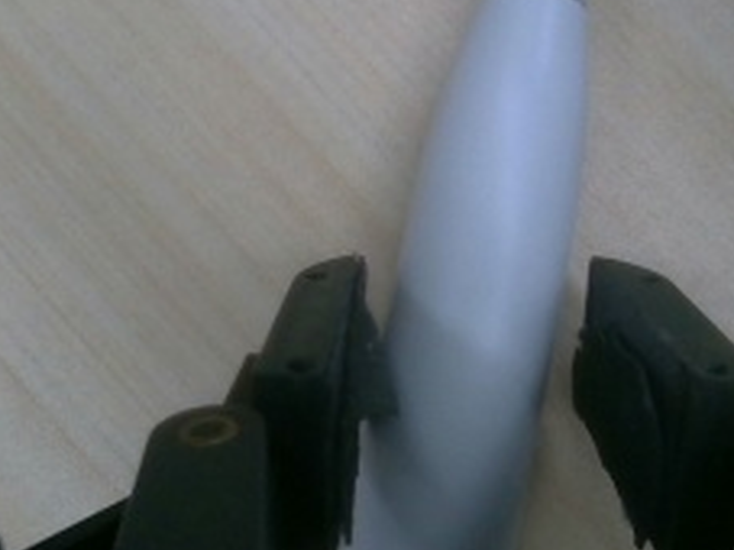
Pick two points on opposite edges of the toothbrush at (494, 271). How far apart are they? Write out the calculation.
Physical size ≈ 2.2 cm
Opposite edges: (403, 253), (565, 285)
Size in pixels = √((565 - 403)² + (285 - 253)²) = 165 px
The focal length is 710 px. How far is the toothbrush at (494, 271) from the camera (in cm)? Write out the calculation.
Distance from the camera = focal length × physical size / size in pixels = 710 × 2.2 / 165 = 9.5 cm
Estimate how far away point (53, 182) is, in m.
0.121
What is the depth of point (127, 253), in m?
0.121
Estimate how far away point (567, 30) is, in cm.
10.7
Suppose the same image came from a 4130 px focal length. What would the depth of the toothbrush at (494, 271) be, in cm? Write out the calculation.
Distance from the camera = focal length × physical size / size in pixels = 4130 × 2.2 / 165 = 55.1 cm
